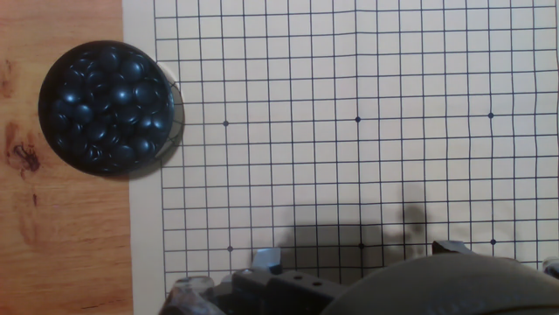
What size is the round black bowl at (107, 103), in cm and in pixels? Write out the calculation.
True size ≈ 13.0 cm
Edges: (38, 108), (174, 108)
Apparent size = 174 − 38 = 136 px
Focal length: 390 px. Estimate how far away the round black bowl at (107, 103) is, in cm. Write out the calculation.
Distance = focal length × true size / apparent size = 390 × 13.0 / 136 = 37.3 cm
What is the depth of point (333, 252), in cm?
42.7
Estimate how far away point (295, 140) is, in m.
0.424
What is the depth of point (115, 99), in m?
0.386
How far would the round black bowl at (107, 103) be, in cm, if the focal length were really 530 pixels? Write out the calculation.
Distance = focal length × true size / apparent size = 530 × 13.0 / 136 = 50.7 cm
